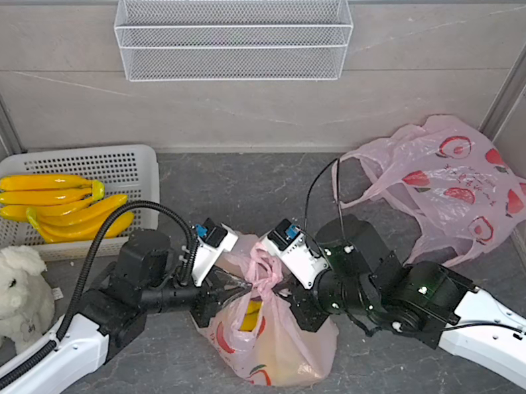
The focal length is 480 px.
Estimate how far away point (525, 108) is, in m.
1.100
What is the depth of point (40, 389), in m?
0.491
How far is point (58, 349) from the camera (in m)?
0.529
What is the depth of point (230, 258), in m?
0.803
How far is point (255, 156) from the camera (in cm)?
123.4
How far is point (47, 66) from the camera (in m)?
1.083
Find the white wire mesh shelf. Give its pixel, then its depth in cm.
(171, 47), 101.2 cm
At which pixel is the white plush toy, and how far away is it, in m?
(1, 296), 0.777 m
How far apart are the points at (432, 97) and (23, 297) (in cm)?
98.4
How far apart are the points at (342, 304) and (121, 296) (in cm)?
28.7
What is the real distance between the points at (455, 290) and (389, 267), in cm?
7.4
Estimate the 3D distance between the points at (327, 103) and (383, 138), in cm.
17.1
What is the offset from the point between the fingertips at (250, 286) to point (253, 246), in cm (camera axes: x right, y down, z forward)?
0.0, -7.2, -7.5
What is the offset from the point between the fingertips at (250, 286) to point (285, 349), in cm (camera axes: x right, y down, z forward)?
5.6, 10.0, 0.7
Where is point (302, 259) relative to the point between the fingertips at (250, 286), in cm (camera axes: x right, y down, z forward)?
6.4, -5.8, -11.3
